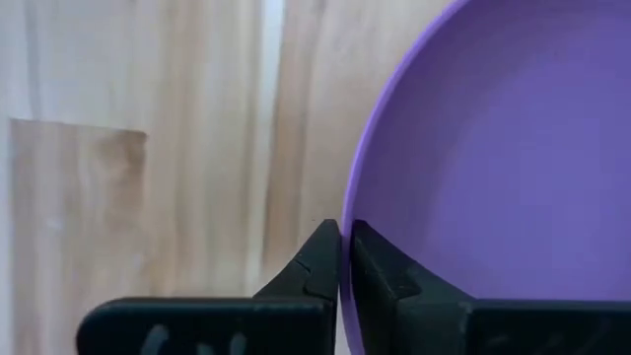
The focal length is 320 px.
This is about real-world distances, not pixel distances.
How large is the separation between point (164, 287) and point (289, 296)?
8.5cm

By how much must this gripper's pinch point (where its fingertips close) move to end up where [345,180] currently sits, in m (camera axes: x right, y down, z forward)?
(0.001, -0.019, 0.015)

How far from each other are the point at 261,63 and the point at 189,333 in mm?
99

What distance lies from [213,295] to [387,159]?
84mm

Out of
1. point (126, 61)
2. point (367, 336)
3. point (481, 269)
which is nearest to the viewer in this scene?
point (367, 336)

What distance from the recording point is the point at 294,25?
114 millimetres

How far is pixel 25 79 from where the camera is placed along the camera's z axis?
10.6cm

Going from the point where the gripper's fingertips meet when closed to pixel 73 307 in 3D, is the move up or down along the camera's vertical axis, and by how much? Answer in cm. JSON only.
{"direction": "down", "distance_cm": 2.8}

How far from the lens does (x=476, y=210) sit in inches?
4.98

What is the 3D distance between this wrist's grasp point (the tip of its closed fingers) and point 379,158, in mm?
29

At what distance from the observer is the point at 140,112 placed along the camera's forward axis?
11.2 centimetres

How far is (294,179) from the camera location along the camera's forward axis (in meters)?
0.121

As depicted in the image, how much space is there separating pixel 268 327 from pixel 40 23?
0.427 ft

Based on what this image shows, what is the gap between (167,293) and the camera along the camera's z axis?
0.399ft

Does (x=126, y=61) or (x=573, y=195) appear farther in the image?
(x=573, y=195)

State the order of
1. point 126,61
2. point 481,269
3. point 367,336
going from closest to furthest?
1. point 367,336
2. point 126,61
3. point 481,269

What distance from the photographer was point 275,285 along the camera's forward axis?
0.209ft

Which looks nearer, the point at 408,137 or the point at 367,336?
the point at 367,336

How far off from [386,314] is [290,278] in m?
0.021

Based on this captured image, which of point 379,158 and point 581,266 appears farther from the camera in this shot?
point 581,266

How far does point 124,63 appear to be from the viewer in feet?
0.359

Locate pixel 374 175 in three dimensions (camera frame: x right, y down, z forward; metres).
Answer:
(0.020, -0.002, 0.112)

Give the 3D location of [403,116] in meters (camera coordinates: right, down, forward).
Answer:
(0.030, -0.022, 0.112)

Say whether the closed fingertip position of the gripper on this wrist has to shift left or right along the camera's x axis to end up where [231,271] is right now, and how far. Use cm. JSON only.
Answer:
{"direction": "left", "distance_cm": 4.4}

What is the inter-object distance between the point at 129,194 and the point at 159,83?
0.041 meters

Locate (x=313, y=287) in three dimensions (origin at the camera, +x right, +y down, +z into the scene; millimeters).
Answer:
(-1, 21, 62)

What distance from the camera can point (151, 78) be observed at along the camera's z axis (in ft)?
0.364
